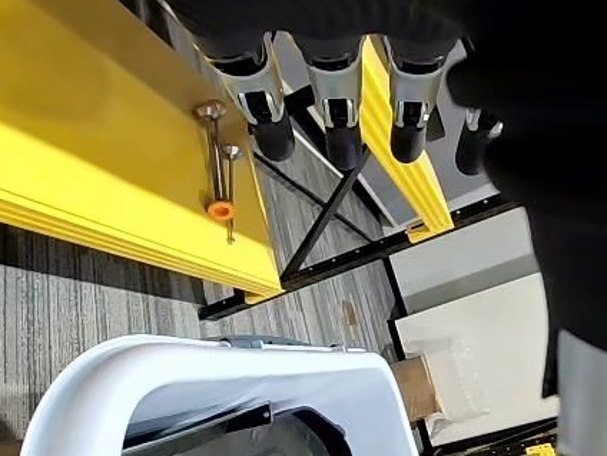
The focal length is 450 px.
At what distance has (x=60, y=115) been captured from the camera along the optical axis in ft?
1.88

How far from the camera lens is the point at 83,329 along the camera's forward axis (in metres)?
0.69

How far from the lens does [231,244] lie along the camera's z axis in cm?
75.5

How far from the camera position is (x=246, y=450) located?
329 millimetres

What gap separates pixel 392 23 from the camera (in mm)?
84

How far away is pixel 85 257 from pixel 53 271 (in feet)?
0.20

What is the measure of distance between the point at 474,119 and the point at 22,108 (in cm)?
52.5

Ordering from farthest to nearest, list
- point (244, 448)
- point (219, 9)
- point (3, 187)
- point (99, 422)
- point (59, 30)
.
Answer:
point (59, 30)
point (3, 187)
point (244, 448)
point (99, 422)
point (219, 9)

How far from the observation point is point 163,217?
2.113 feet

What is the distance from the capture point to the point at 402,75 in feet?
0.51

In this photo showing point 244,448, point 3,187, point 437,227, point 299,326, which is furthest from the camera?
point 299,326

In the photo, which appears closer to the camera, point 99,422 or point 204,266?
point 99,422

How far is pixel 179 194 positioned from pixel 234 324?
350 mm

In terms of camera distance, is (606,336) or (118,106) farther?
(118,106)

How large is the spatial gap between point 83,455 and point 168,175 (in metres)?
0.58

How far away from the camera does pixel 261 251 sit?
0.83 metres

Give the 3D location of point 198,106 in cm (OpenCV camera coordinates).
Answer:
(-18.1, -21.1, 85.0)

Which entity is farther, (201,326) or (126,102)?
(201,326)

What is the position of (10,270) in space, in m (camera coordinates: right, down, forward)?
(-0.379, 0.059, 0.641)

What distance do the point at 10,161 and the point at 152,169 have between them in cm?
19.4

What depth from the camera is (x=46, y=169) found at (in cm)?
52.3

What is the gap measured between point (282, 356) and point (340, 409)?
21.7 centimetres

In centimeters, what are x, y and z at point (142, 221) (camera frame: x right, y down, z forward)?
(-20.2, -0.6, 60.6)
